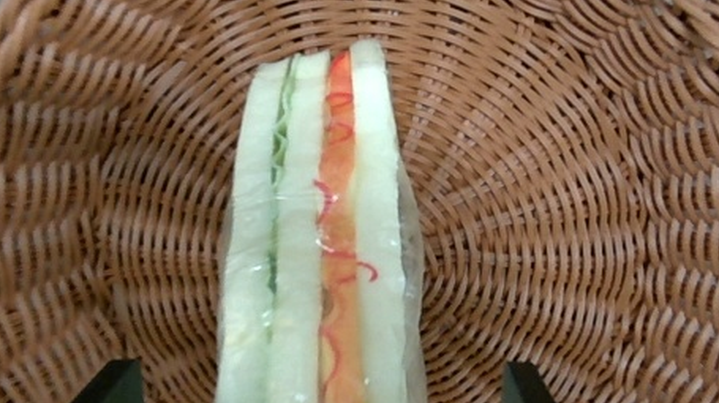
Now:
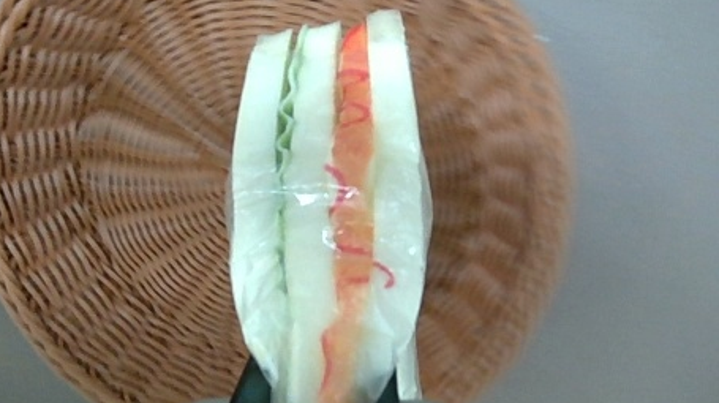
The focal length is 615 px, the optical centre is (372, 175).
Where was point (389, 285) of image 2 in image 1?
moved
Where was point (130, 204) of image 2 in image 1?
[163, 273]
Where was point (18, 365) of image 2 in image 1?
out of view
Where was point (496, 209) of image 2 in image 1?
[675, 322]
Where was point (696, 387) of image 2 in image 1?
out of view
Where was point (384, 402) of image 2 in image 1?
on the gripper
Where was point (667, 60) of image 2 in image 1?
out of view
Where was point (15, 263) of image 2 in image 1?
out of view
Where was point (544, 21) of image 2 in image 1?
out of view
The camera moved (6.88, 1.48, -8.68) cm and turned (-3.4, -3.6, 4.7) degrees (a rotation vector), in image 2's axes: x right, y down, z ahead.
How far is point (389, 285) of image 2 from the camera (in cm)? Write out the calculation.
Same point in image 1: it moved, so can't triangulate
Estimated depth ≈ 14.1 cm
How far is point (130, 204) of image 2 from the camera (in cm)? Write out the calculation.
Same point in image 1: (163, 273)
Lens distortion: small
With the camera's turn undone = (163, 273) rotated by (3.4, 3.6, -4.7) degrees = (214, 249)
Shift in x = 214 − 130 = 84 px
Pixels from centre = 214 − 372 = -158 px
Depth = (focal length × move right − pixels from centre × move ahead) ÷ shift = (615 × 6.88 − (-158) × (-8.68)) ÷ 84 = (4231.2 − 1371.44) ÷ 84 = 2859.76 ÷ 84 = 34.0 cm
